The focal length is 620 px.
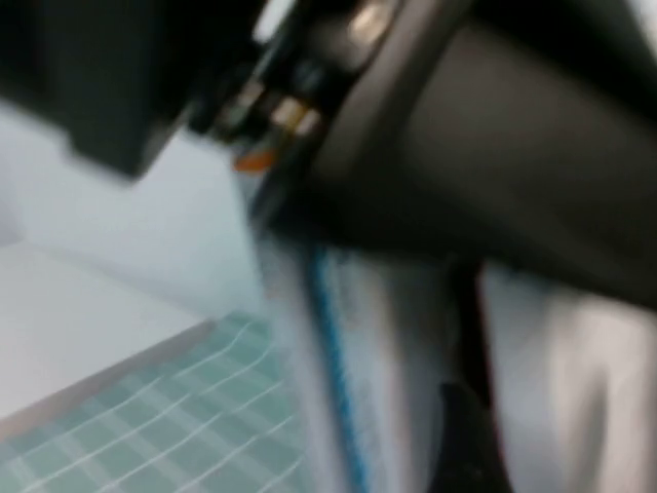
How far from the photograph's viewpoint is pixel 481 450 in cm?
8.6

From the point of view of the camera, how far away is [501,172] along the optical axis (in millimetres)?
81

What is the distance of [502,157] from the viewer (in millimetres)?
81

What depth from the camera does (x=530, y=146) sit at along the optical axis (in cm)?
8.2

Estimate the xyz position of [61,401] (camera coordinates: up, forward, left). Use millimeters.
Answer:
(-127, 539, 224)

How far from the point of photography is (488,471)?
0.08 m

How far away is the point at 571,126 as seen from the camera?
8.3 cm

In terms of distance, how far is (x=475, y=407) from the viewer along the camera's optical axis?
3.96 inches

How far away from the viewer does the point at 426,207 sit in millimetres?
82

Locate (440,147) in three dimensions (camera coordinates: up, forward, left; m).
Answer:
(0.014, 0.079, -0.015)

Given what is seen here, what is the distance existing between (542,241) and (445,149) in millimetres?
19

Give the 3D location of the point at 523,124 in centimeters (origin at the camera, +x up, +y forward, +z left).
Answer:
(1.7, 8.1, -2.6)

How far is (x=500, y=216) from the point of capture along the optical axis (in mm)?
82
